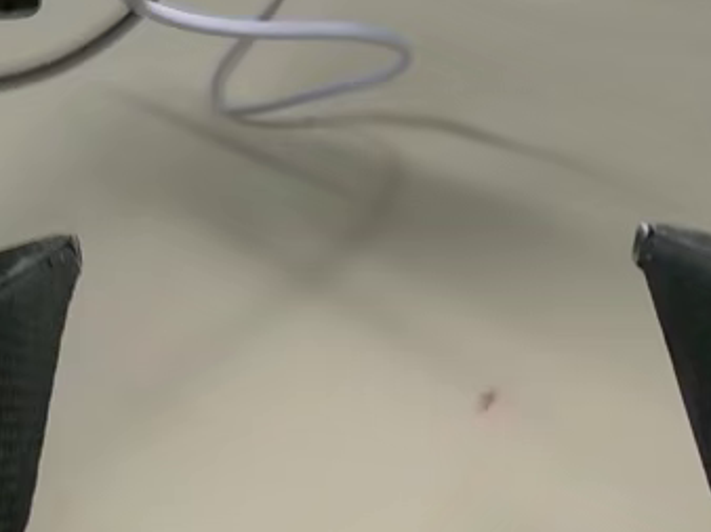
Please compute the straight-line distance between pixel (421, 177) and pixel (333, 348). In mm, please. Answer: 71 mm
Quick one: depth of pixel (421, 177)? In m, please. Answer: 0.299 m
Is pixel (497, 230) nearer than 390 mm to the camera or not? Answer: yes
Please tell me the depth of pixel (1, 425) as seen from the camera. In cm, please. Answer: 7.4 cm
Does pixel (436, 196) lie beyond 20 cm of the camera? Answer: yes
